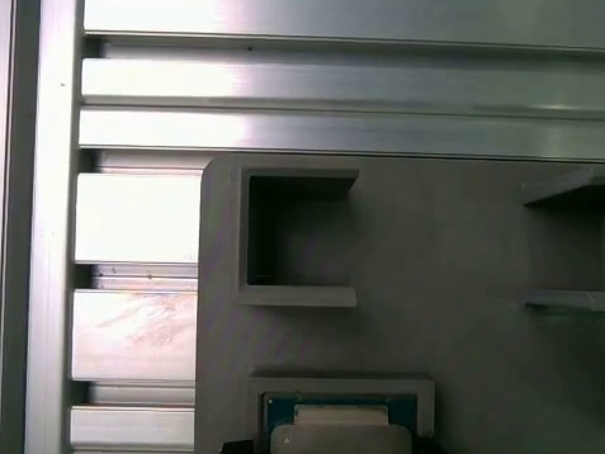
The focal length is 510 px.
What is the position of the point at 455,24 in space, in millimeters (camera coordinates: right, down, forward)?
(54, -71, 181)

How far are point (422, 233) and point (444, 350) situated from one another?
0.04 metres

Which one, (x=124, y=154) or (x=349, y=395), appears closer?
(x=349, y=395)

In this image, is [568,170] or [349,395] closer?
[349,395]

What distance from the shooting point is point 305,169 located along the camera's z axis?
0.13 meters

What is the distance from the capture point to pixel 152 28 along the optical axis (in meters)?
0.18

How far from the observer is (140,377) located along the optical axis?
16.9 cm

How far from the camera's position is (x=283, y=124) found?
0.18 metres

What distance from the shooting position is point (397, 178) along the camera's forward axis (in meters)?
0.17

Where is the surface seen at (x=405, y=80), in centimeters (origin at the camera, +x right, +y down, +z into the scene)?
(3.6, -5.1, 18.0)

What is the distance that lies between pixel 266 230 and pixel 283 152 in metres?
0.03

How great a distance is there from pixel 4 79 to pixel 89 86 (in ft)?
0.09

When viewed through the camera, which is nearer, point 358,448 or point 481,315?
point 358,448

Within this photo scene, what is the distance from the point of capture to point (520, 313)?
16.7 centimetres

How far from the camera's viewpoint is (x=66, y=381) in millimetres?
169

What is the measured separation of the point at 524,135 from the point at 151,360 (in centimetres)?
15.2

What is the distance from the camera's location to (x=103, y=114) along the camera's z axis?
17.6 cm

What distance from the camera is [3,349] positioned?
0.17m

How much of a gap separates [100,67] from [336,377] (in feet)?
0.44

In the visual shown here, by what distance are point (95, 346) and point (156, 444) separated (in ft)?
0.13

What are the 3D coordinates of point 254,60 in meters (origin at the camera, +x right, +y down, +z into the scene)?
(-0.017, -0.058, 0.180)
